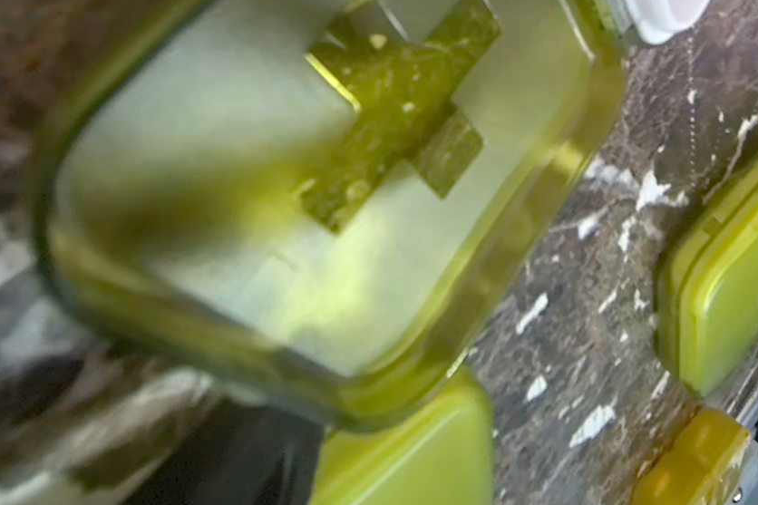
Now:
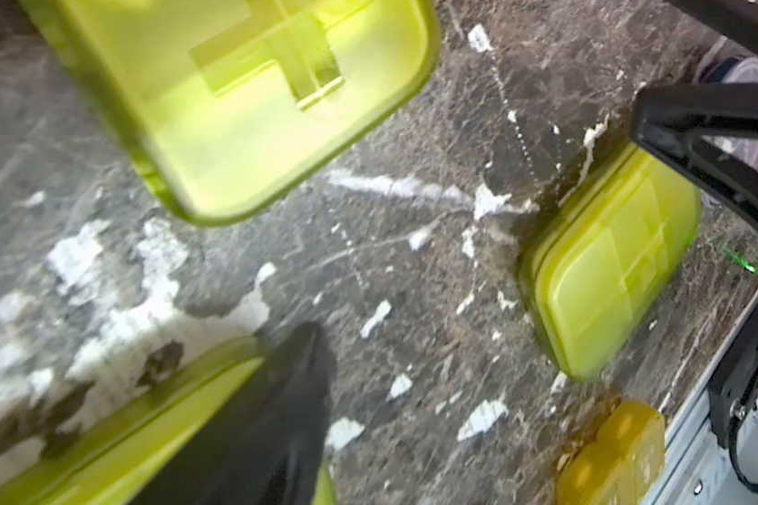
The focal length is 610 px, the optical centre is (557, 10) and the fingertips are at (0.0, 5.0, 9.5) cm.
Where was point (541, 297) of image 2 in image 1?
[685, 302]
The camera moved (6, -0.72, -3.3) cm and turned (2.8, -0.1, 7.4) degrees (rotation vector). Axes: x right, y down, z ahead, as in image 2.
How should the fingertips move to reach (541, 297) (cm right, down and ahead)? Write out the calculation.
In image 1: (685, 302)
Lens distortion: small
Without the rotation = (685, 302) rotated by (-2.8, 0.1, -7.4) degrees = (729, 320)
Parallax in x = 729 − 541 = 188 px
Pixels from centre = 729 − 557 = 172 px
Depth = (focal length × move right − pixels from centre × move ahead) ÷ parallax = (610 × 6 − 172 × (-3.3)) ÷ 188 = (3660 − (-567.6)) ÷ 188 = 4227.6 ÷ 188 = 22.5 cm
Right of the camera ≈ -0.6 cm
Down from the camera ≈ 9.9 cm
From the fingertips = (right, down, depth) − fingertips = (-0.6, 9.9, 22.5) − (0.0, 5.0, 9.5) = (-0.6, 4.9, 13.0) cm
Would closing now pinch that exact spot? no
